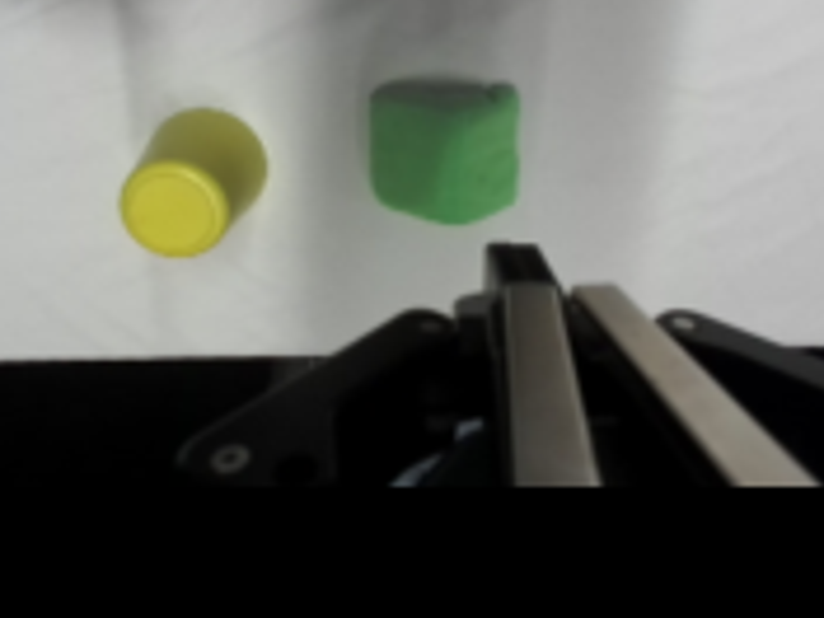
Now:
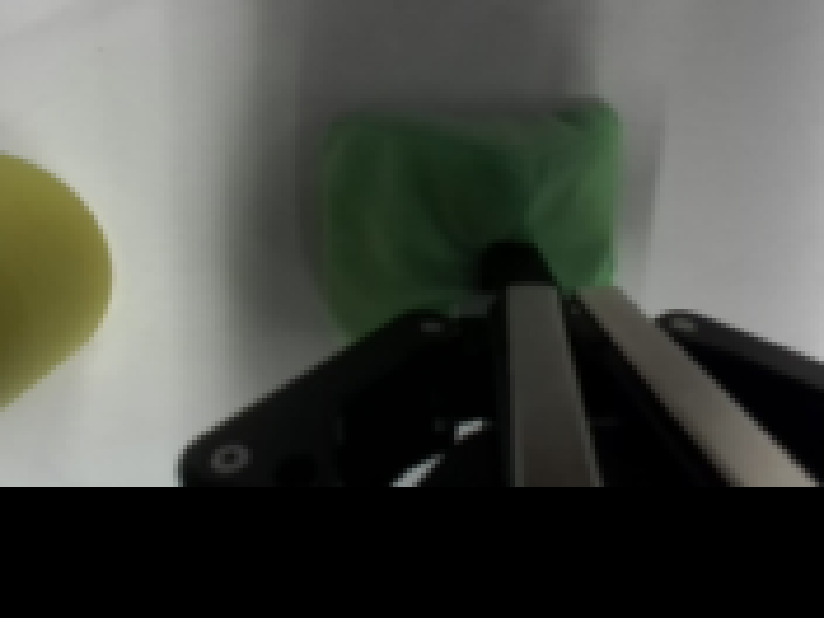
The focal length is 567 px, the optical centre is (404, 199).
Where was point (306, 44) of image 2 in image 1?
[362, 58]
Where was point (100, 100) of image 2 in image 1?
[265, 85]
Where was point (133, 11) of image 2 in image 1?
[282, 44]
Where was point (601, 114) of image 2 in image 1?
[510, 93]
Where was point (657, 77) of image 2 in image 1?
[538, 73]
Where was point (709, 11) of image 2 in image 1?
[565, 40]
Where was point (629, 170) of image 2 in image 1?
[524, 121]
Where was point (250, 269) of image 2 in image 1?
[333, 167]
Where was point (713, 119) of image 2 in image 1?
[569, 95]
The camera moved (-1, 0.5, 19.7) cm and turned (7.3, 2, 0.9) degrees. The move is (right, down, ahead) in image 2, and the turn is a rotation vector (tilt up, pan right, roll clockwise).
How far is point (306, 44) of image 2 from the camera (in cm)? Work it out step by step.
Same point in image 1: (362, 58)
Lens distortion: small
With the camera's turn undone = (362, 58) rotated by (-7.3, -2, -0.9) degrees = (342, 133)
Shift in y = 133 - 44 = 89 px
Pixels from centre = 133 - 199 = -66 px
Depth = (focal length * move down - pixels from centre * move ahead) / shift = (567 * 0.5 - (-66) * 19.7) / 89 = (283.5 - (-1300.2)) / 89 = 1583.7 / 89 = 17.8 cm
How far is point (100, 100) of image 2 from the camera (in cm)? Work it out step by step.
Same point in image 1: (265, 85)
Lens distortion: small
With the camera's turn undone = (265, 85) rotated by (-7.3, -2, -0.9) degrees = (245, 160)
Shift in x = 245 - 100 = 145 px
Pixels from centre = 245 - 404 = -159 px
Depth = (focal length * move right - pixels from centre * move ahead) / shift = (567 * (-1) - (-159) * 19.7) / 145 = (-567 - (-3132.3)) / 145 = 2565.3 / 145 = 17.7 cm
